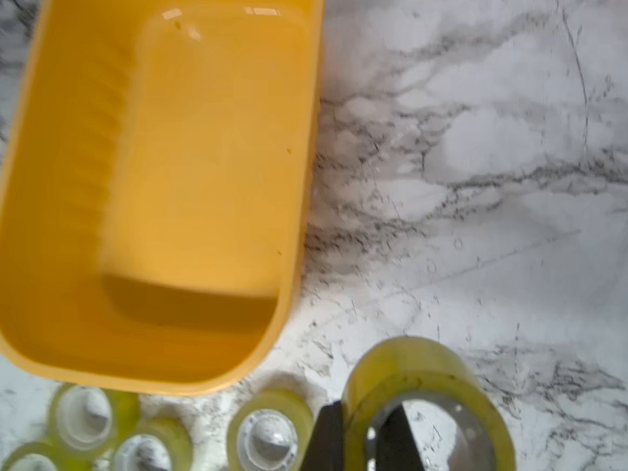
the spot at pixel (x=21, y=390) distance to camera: 0.274 meters
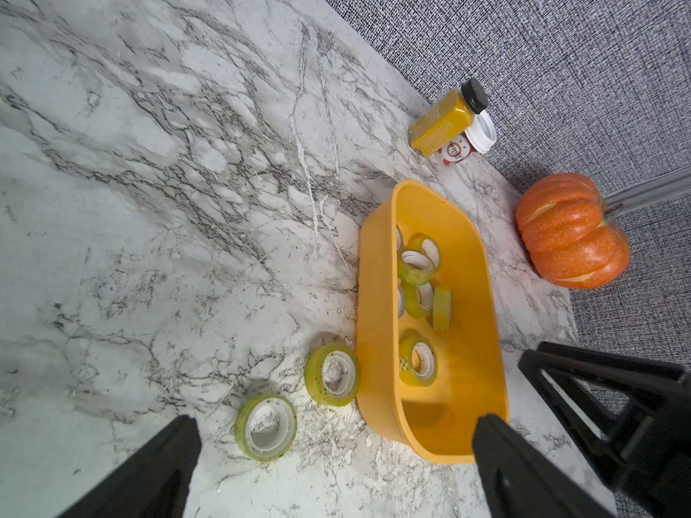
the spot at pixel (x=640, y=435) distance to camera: 0.169 meters
